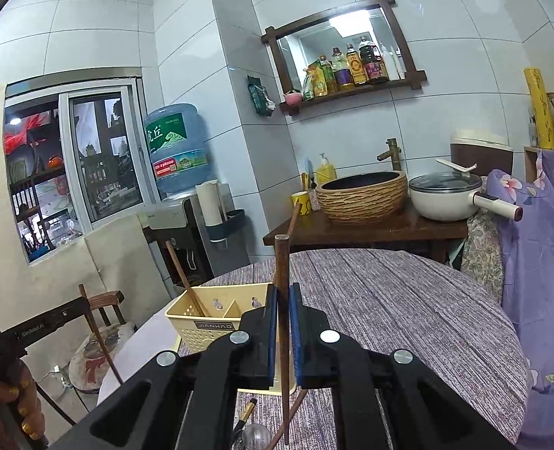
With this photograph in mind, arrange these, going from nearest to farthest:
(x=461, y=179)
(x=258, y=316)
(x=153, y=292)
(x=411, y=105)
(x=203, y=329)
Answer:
(x=258, y=316) → (x=203, y=329) → (x=461, y=179) → (x=411, y=105) → (x=153, y=292)

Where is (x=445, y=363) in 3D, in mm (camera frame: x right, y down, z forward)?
(234, 192, 227)

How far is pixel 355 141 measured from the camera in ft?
3.62

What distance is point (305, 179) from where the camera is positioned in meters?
1.24

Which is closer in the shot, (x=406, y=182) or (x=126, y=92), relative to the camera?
(x=406, y=182)

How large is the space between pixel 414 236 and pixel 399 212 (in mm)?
184

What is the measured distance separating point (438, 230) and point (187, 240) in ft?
3.05

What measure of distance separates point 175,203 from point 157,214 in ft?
0.53

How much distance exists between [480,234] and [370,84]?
777 mm

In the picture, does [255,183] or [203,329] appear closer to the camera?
[203,329]

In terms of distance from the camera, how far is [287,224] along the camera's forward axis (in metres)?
1.11

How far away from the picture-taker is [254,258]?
1.17 metres

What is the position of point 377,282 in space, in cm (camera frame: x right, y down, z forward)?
(21.9, 12.5, 47.6)

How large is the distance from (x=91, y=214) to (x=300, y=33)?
1.41 meters

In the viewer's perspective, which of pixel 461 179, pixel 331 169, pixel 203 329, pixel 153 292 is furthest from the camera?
pixel 331 169

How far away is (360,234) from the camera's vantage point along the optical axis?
77.3 cm

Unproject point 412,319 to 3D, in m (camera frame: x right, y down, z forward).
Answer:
(0.233, 0.161, 0.337)

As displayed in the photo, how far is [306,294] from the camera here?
20.13 inches

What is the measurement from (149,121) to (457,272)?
1.19m

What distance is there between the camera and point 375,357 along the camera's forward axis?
2.50 inches

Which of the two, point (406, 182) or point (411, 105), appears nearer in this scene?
point (406, 182)

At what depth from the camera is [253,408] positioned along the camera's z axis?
25.5 centimetres

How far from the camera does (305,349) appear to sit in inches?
2.73
